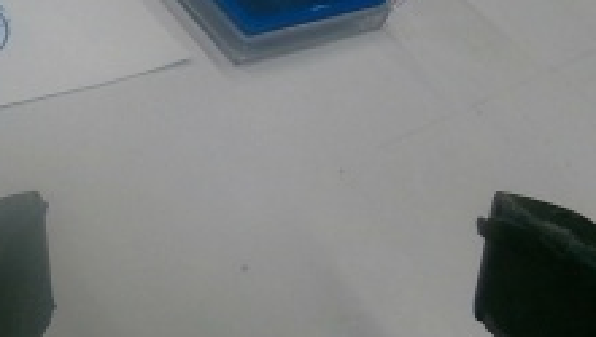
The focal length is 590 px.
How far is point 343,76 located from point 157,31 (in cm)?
7.7

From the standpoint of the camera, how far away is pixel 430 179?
225mm

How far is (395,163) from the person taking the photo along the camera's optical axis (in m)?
0.224

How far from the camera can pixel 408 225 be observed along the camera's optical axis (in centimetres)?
20.5

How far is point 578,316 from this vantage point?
0.257 feet

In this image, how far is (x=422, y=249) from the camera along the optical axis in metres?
0.200

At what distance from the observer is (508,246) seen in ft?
0.302

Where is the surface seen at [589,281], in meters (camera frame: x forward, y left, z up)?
(0.077, -0.036, -0.014)

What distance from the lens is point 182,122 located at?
0.649 feet

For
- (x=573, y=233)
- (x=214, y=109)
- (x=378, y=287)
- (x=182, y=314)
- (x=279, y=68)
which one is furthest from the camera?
(x=279, y=68)

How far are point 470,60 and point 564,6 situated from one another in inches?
4.45

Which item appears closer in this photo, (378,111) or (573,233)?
(573,233)

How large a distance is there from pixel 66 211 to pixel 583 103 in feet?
0.817

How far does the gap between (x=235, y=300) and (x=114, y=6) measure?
130mm

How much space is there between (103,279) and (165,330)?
2.2cm

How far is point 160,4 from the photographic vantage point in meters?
0.236

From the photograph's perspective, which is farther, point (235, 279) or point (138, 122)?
point (138, 122)

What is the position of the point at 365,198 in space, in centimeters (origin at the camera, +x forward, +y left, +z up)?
(20.6, -2.2, -1.0)

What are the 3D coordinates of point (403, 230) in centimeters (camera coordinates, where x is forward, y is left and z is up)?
(20.3, -3.5, -2.1)

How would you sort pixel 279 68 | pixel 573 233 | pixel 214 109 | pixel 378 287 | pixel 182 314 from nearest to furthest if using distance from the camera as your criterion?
pixel 573 233 < pixel 182 314 < pixel 378 287 < pixel 214 109 < pixel 279 68

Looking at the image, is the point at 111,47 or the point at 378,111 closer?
the point at 111,47

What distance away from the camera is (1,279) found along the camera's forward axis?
0.074 m

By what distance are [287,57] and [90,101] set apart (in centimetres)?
8.6
